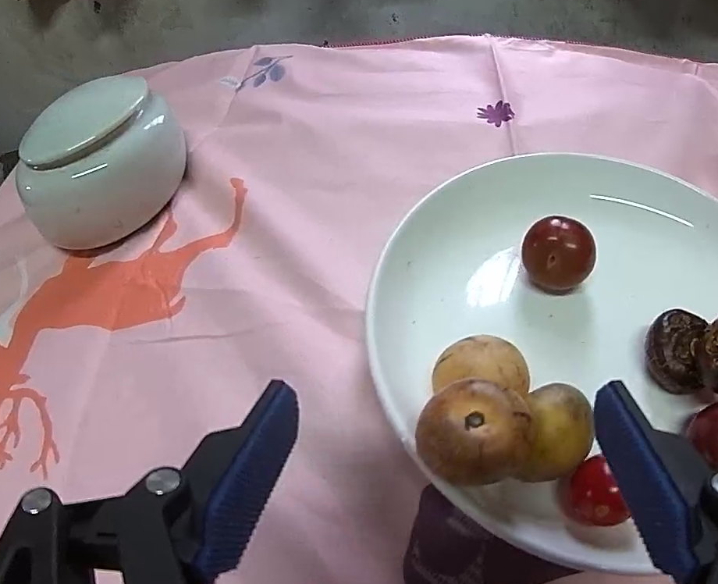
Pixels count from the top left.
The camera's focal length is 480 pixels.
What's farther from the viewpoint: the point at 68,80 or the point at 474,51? the point at 68,80
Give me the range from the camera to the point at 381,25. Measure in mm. 836 mm
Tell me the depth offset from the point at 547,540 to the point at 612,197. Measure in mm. 129 mm
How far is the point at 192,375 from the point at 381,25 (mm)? 827 mm
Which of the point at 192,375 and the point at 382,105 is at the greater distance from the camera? the point at 382,105
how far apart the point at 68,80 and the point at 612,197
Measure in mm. 1151 mm
